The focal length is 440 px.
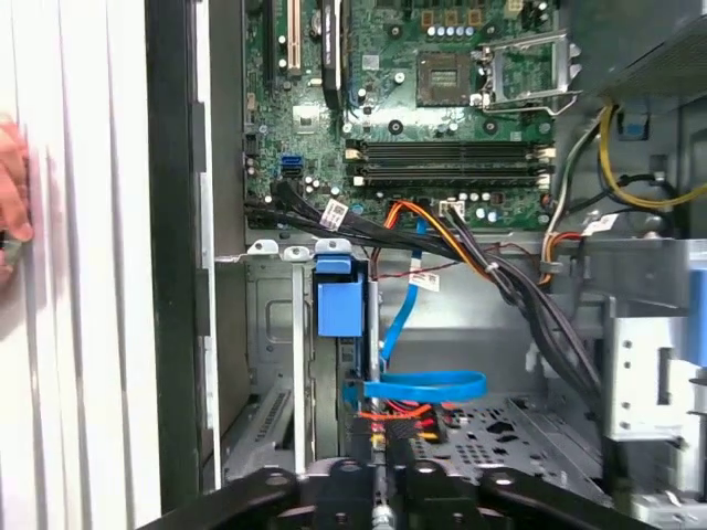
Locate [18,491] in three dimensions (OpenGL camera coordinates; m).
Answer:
(-0.298, -0.199, -0.389)

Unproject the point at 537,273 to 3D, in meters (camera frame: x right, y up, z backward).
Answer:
(0.152, -0.003, -0.356)

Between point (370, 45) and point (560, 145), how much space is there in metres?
0.17

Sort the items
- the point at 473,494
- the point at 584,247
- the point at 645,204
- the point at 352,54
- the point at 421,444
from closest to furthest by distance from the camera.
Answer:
the point at 473,494 < the point at 421,444 < the point at 584,247 < the point at 645,204 < the point at 352,54

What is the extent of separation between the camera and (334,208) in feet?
0.92

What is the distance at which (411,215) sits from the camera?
34.2cm

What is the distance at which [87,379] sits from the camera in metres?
0.38

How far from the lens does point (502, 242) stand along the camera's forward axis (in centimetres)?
36.0

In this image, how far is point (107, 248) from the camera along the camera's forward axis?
37.6 cm

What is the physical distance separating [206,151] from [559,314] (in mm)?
231

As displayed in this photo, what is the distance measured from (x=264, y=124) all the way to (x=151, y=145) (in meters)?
0.17

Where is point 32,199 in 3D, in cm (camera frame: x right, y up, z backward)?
(-27.5, 6.1, -37.4)

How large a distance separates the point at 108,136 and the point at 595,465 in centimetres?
43.8

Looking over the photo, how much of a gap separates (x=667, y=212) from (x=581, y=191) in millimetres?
66

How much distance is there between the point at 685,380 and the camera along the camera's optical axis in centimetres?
21.1

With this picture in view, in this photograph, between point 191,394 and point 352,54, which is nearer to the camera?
point 191,394

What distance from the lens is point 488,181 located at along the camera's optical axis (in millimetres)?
338

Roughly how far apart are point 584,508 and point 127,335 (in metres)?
0.38

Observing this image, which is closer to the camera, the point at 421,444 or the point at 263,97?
the point at 421,444

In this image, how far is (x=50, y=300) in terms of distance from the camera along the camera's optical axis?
0.38m

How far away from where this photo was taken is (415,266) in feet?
1.01

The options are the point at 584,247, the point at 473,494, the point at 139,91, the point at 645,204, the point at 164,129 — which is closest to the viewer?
the point at 473,494

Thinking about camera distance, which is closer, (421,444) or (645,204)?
(421,444)
